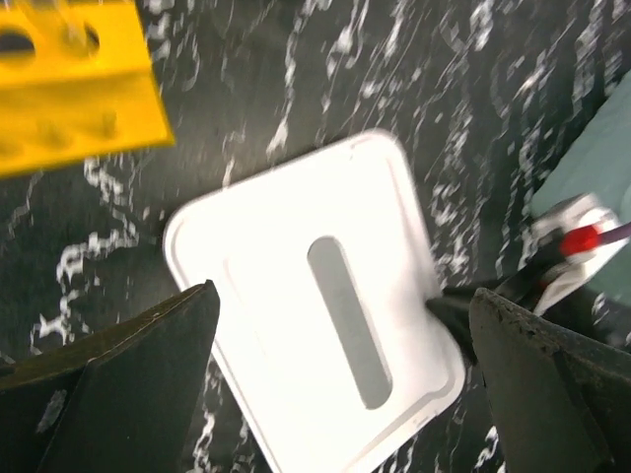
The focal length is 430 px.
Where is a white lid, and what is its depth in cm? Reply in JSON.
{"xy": [318, 221], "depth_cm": 39.5}
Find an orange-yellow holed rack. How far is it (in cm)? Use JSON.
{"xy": [48, 103], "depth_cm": 28.8}
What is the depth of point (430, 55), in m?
0.427
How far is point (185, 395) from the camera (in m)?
0.120
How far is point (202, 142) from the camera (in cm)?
35.2
